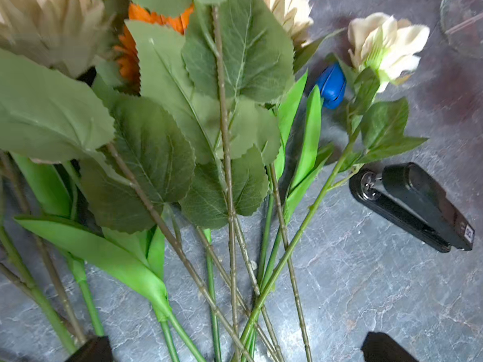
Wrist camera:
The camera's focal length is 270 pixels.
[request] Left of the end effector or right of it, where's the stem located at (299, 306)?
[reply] right
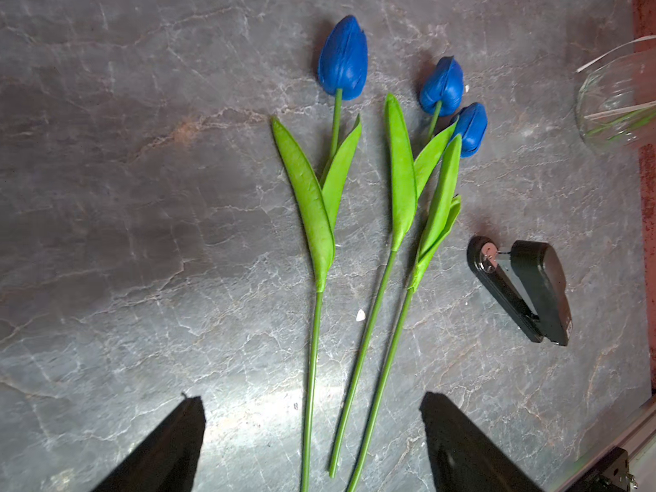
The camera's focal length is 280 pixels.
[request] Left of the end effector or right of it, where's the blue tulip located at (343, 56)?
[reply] right
